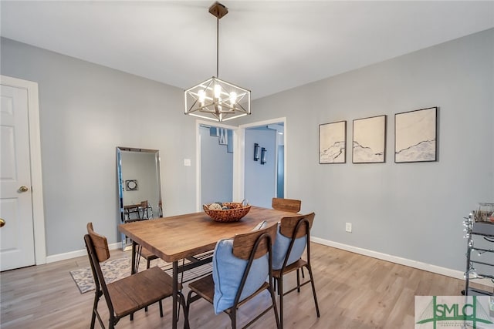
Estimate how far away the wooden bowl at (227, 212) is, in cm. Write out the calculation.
Endpoints: (203, 210), (251, 207)
Physical span ≈ 38.7 cm
Span in pixels = √((251 - 203)² + (210 - 207)²) = 48 px
Focal length ≈ 220 px
Distance from the camera = focal length × physical span / span in pixels = 220 × 38.7 / 48 = 177.4 cm
